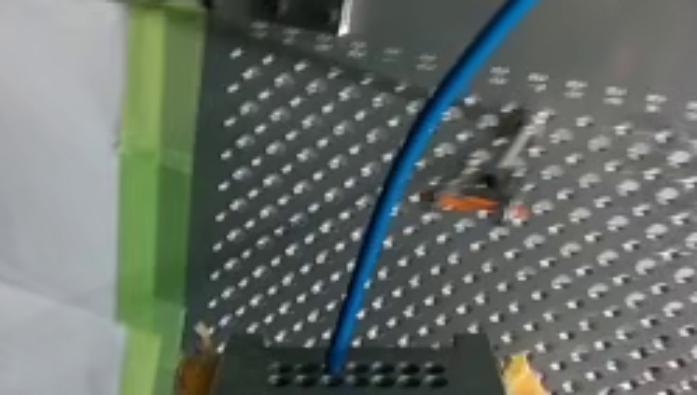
The depth of the spot at [177, 267] is 55 cm.
The distance from the camera to the spot at [491, 261] is 48 cm.
From the lens, the spot at [351, 4] is about 47 cm away.
In this image, the depth of the spot at [662, 91] is roughly 43 cm.
